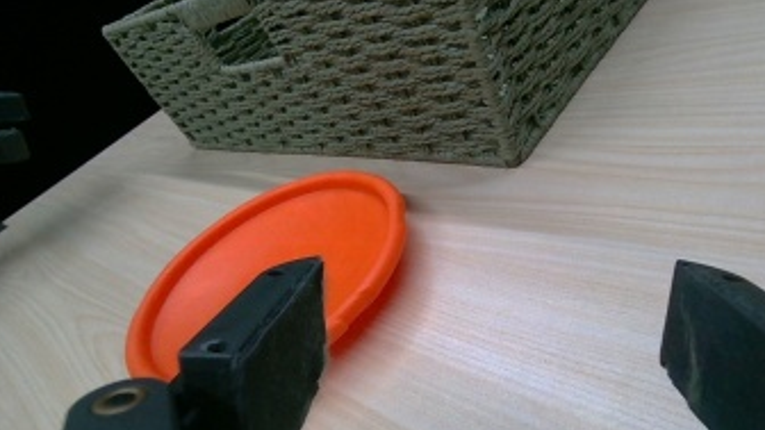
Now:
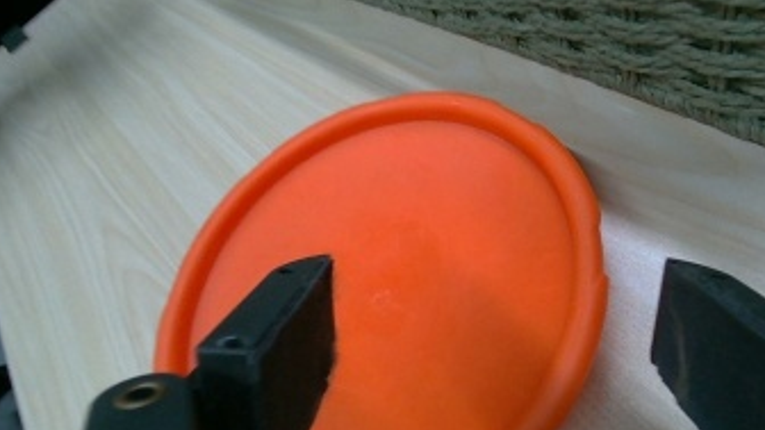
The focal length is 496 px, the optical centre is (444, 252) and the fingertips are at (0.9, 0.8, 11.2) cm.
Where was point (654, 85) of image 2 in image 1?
[437, 149]
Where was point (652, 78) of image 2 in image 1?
[434, 145]
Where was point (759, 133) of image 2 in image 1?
[488, 159]
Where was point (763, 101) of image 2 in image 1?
[481, 140]
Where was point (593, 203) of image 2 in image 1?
[402, 206]
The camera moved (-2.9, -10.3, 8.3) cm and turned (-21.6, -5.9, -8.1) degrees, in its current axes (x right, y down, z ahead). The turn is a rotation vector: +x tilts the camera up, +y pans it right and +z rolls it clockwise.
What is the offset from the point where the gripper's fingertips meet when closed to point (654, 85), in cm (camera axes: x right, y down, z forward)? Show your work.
Match in image 1: (437, 149)
Lens distortion: small
With the camera's turn undone = (437, 149) rotated by (21.6, 5.9, 8.1) degrees = (524, -71)
Shift in y = -71 - 85 = -156 px
Pixels from centre = -71 - 252 = -323 px
Depth = (focal length * move down - pixels from centre * move ahead) / shift = (496 * (-10.3) - (-323) * 8.3) / (-156) = (-5108.8 - (-2680.9)) / (-156) = -2427.9 / (-156) = 15.6 cm
Right of the camera = (x - centre x) * depth / focal length = (654 - 444) * 15.6 / 496 = 6.6 cm
Down from the camera = (y - centre y) * depth / focal length = (85 - 252) * 15.6 / 496 = -5.3 cm
Offset = (right, down, depth) - fingertips = (6.6, -5.3, 15.6) - (0.9, 0.8, 11.2) = (5.7, -6.1, 4.4) cm
Between the fingers? no
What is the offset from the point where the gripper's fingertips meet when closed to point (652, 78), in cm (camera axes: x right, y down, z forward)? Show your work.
Match in image 1: (434, 145)
Lens distortion: small
With the camera's turn undone = (434, 145) rotated by (21.6, 5.9, 8.1) degrees = (521, -77)
Shift in y = -77 - 78 = -155 px
Pixels from centre = -77 - 252 = -329 px
Depth = (focal length * move down - pixels from centre * move ahead) / shift = (496 * (-10.3) - (-329) * 8.3) / (-155) = (-5108.8 - (-2730.7)) / (-155) = -2378.1 / (-155) = 15.3 cm
Right of the camera = (x - centre x) * depth / focal length = (652 - 444) * 15.3 / 496 = 6.4 cm
Down from the camera = (y - centre y) * depth / focal length = (78 - 252) * 15.3 / 496 = -5.4 cm
Offset = (right, down, depth) - fingertips = (6.4, -5.4, 15.3) - (0.9, 0.8, 11.2) = (5.5, -6.2, 4.1) cm
Between the fingers? no
